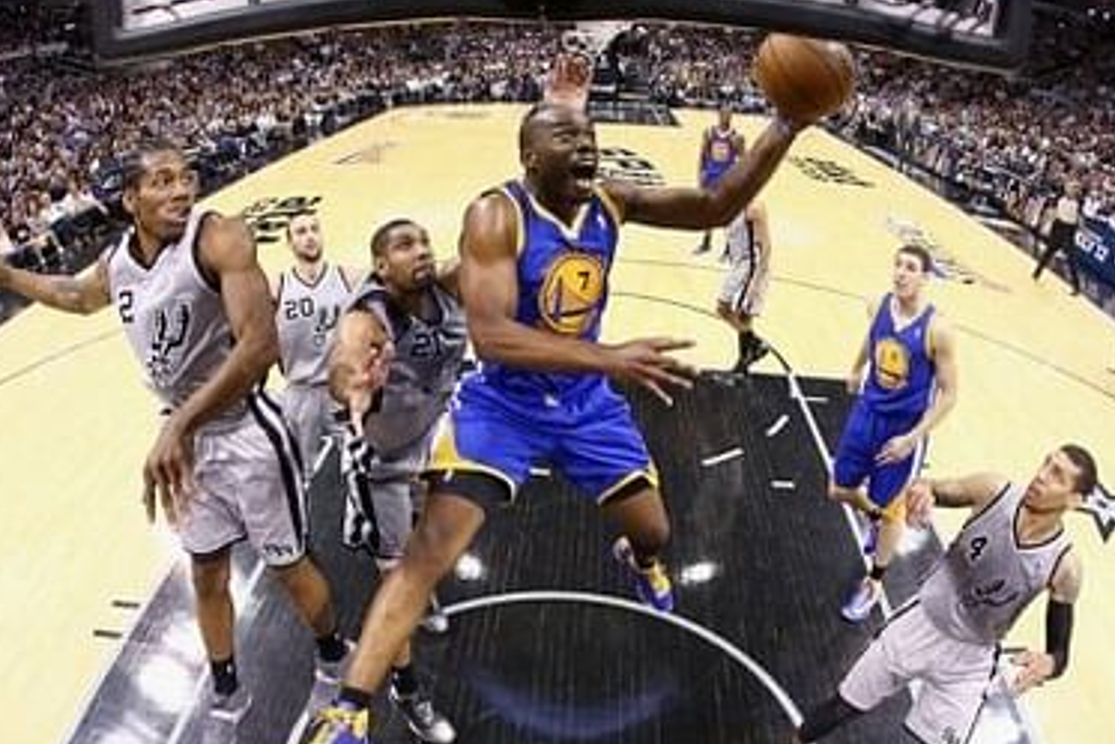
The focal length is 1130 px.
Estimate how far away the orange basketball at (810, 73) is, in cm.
356.1
